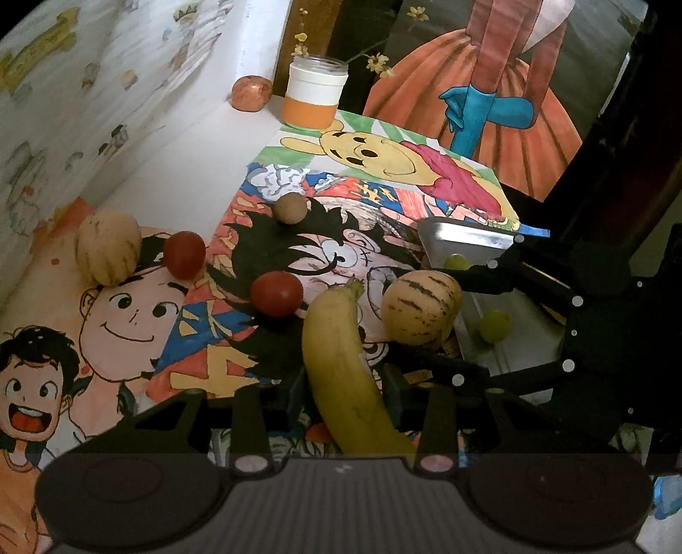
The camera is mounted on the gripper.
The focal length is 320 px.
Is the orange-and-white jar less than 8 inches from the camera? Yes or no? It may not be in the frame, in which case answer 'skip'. no
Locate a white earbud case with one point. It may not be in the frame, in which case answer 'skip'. skip
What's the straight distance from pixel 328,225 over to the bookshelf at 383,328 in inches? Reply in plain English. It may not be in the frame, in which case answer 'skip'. skip
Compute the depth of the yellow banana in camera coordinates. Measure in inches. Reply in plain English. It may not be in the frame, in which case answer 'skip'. The camera is separated from the yellow banana by 5.8 inches.
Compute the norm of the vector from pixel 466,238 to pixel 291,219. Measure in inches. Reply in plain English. From pixel 466,238 to pixel 291,219 it is 7.3 inches.
